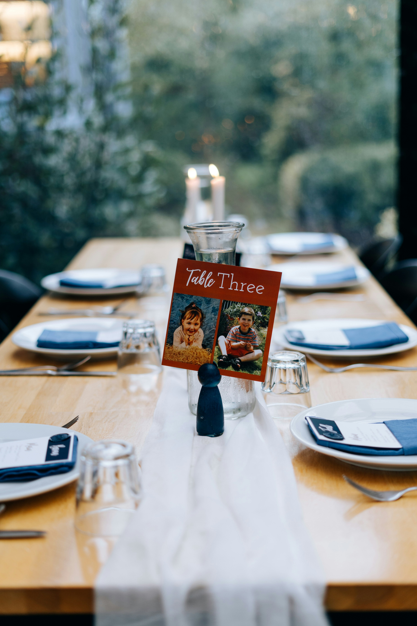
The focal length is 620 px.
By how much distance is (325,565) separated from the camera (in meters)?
0.69

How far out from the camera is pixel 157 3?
4.13 m

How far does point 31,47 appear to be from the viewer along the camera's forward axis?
3.85 meters

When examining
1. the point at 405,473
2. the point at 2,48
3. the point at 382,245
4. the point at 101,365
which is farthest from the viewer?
the point at 2,48

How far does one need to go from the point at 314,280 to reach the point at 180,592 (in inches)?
58.9

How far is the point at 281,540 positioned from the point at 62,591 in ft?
0.81

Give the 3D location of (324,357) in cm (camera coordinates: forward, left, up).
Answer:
(142, -27, -10)

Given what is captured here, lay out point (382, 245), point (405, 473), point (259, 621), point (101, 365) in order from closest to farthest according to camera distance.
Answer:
point (259, 621) < point (405, 473) < point (101, 365) < point (382, 245)

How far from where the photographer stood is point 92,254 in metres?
2.72

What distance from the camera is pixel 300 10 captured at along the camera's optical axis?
4.01 metres

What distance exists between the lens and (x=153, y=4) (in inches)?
163

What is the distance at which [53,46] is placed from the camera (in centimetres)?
394

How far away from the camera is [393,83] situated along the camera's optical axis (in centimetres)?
395

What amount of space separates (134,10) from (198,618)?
13.9ft

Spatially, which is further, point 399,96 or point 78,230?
point 78,230

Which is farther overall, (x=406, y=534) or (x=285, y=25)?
(x=285, y=25)

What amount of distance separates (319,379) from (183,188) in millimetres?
3415

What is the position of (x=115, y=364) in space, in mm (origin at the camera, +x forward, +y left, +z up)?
(1411, 211, -116)

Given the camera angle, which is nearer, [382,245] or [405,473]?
[405,473]

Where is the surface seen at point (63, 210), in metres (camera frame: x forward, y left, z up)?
(4.17, 0.98, 0.69)

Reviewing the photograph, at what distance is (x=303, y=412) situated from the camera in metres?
1.02

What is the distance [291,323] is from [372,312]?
28 cm

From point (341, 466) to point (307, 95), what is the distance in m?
3.71
